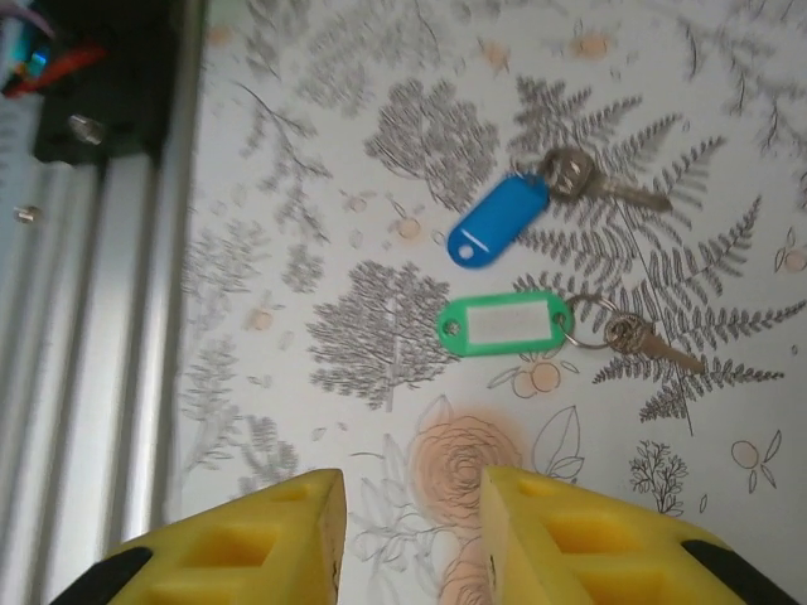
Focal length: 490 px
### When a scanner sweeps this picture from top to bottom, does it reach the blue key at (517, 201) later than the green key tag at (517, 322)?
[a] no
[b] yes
[a]

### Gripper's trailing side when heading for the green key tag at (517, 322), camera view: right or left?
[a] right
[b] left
[b]

